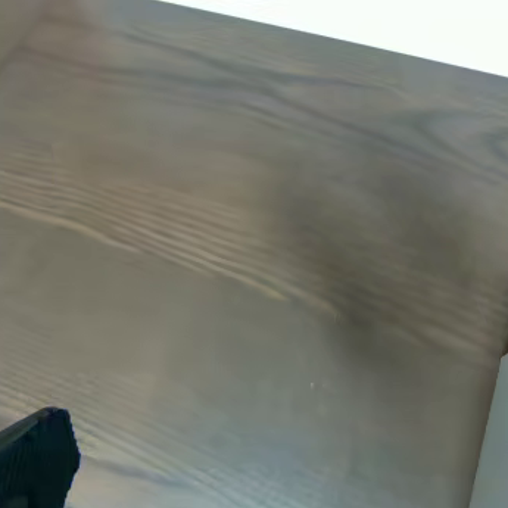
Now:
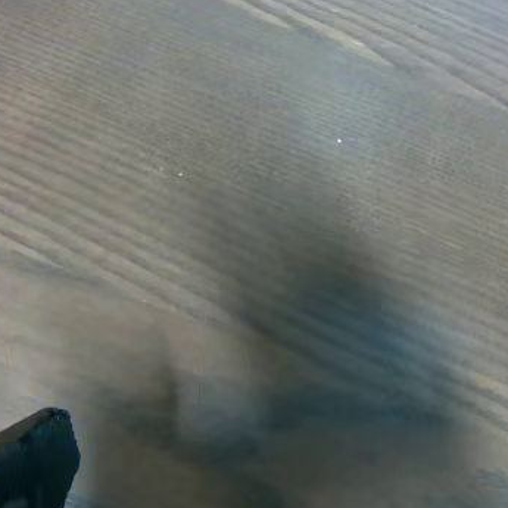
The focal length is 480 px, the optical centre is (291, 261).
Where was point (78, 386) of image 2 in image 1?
out of view
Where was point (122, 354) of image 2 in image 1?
out of view
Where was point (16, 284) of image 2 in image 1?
[158, 488]
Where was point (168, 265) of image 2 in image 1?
[224, 473]
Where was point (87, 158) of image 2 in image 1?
[182, 411]
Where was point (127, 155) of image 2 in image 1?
[200, 407]
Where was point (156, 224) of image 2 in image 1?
[217, 449]
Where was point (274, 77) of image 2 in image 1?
[276, 340]
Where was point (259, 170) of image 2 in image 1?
[268, 409]
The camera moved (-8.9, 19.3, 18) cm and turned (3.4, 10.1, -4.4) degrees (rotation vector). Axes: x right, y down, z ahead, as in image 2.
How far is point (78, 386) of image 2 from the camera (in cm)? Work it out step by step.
Same point in image 1: out of view, so can't triangulate
Estimated depth ≈ 16.9 cm
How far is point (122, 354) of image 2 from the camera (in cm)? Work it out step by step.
Same point in image 1: out of view, so can't triangulate
Estimated depth ≈ 17.6 cm
